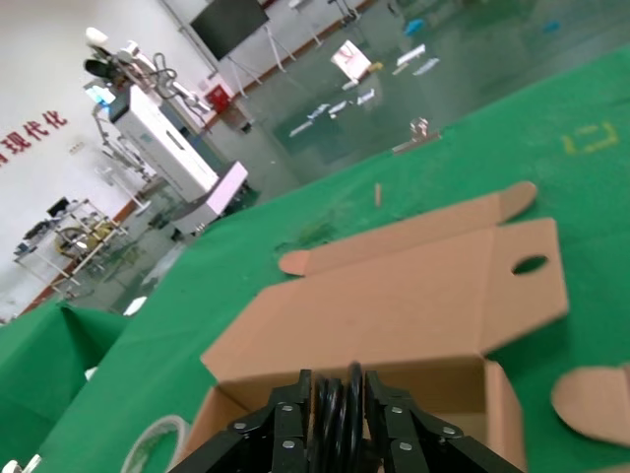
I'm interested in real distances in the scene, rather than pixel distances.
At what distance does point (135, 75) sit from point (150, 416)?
9.884ft

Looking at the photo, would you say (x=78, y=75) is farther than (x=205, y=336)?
Yes

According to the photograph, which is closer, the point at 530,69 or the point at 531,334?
the point at 531,334

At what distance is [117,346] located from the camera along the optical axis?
26.79 inches

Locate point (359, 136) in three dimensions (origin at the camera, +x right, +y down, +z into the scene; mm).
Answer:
(313, -751, 2830)

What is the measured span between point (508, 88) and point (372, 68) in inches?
83.71

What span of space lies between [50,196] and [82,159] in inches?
32.87

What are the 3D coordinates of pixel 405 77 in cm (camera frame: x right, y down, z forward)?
(73.4, -134.9, 320.7)

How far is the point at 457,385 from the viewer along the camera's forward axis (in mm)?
232

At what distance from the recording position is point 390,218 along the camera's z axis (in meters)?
0.465

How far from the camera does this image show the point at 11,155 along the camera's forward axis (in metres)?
5.589

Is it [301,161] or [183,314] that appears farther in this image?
[301,161]

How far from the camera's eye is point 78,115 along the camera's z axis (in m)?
6.395

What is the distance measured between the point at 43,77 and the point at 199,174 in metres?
5.054

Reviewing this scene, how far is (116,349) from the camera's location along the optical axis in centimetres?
67.2

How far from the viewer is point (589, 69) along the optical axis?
1.436 ft

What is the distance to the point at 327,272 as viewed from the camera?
453 millimetres
